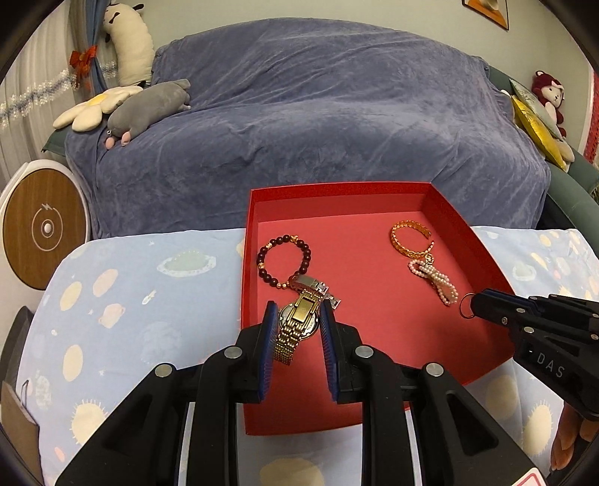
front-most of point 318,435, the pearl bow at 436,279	point 318,435
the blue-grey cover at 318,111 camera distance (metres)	0.661
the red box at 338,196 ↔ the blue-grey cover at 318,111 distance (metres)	0.550
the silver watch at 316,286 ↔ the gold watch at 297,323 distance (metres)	0.076
